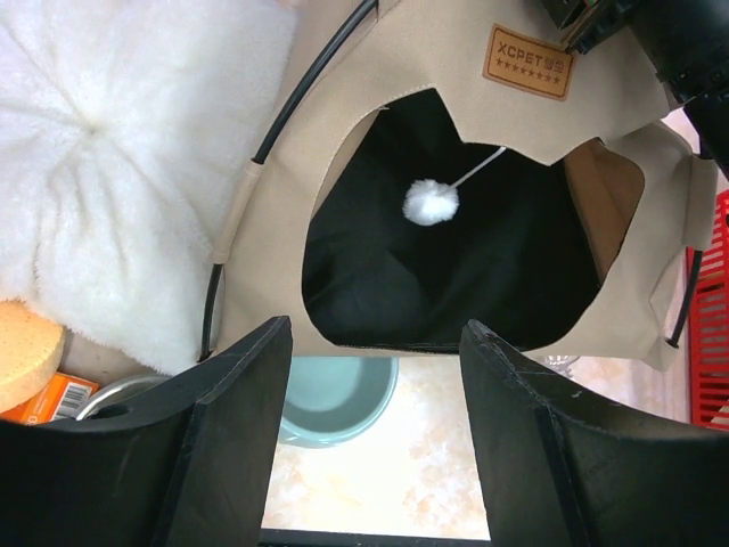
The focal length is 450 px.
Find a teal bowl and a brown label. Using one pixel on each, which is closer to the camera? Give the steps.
Teal bowl: at (337, 396), depth ≈ 44.4 cm
Brown label: at (525, 63), depth ≈ 25.8 cm
Depths: 25.8 < 44.4
Closer to the camera: brown label
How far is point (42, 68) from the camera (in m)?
0.336
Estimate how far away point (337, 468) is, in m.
0.437
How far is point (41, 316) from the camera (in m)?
0.319
